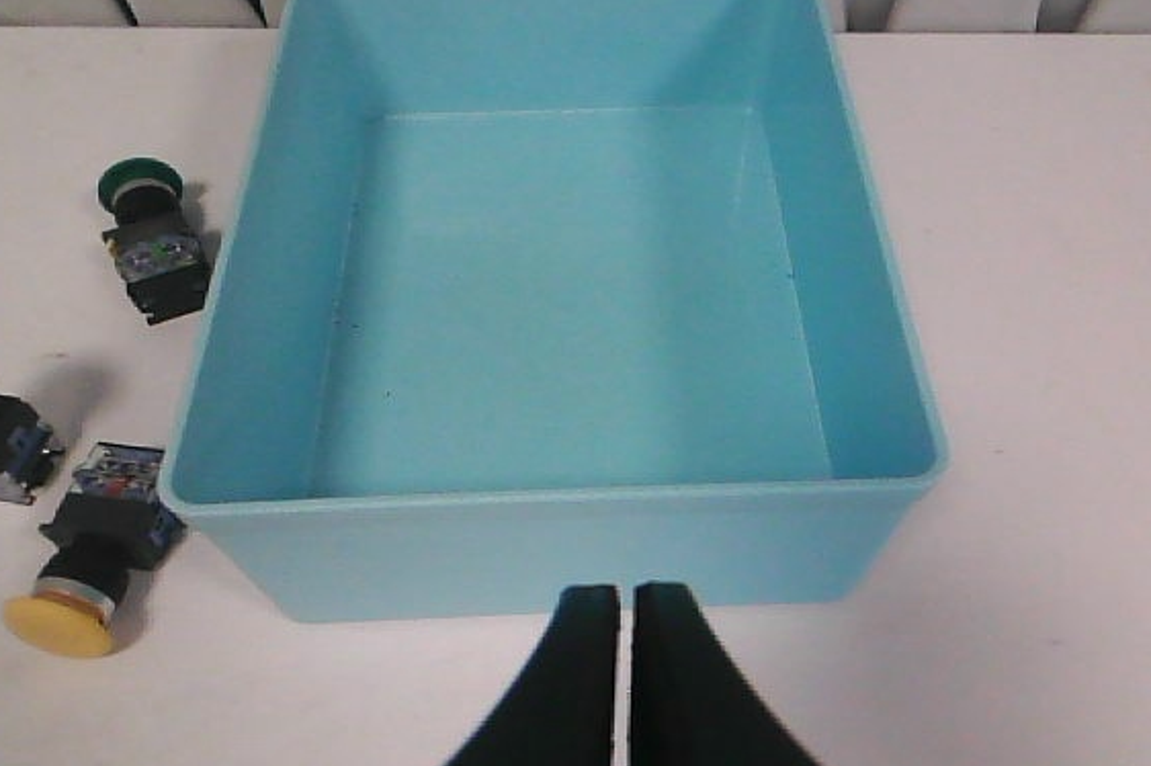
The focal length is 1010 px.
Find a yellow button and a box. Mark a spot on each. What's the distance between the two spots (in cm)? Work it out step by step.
Yellow button: at (60, 627), depth: about 36.5 cm
Box: at (556, 320), depth: about 47.1 cm
Offset across the image: about 20.9 cm
Depth offset = 47.1 - 36.5 = 10.6 cm
Straight-line distance = sqrt(offset across the image^2 + depth offset^2) = sqrt(20.9^2 + 10.6^2) = 23.4 cm
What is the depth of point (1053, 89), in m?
0.574
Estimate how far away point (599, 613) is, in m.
0.103
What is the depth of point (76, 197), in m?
0.523
